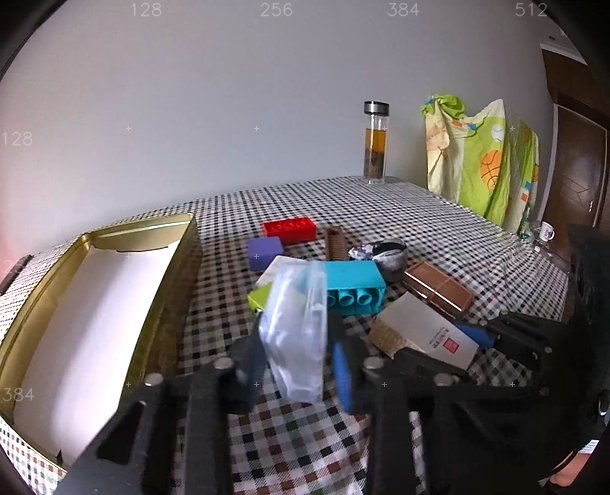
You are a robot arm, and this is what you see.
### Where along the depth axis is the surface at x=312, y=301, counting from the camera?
10.3 centimetres

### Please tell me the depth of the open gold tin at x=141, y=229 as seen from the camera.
26.3 centimetres

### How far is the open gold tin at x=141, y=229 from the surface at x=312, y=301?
27.9 centimetres

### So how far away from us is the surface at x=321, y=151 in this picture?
53.3 centimetres

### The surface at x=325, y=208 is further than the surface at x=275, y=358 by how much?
29.5 centimetres

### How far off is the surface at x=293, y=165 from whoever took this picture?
52.9 centimetres

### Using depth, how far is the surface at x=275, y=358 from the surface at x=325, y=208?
32.7 centimetres

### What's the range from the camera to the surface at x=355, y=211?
38.1 centimetres

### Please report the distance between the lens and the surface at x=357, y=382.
7.0 centimetres

